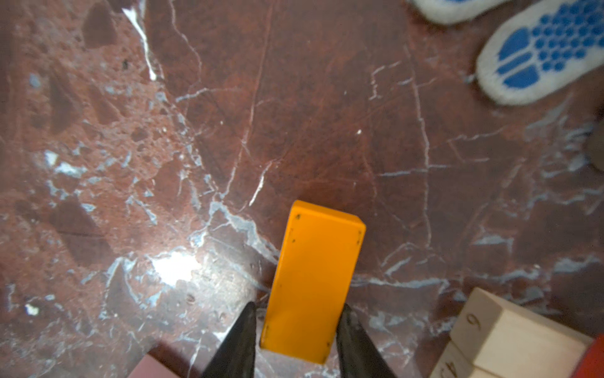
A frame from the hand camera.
- the orange block seen at (324, 232) horizontal side vs hand: right
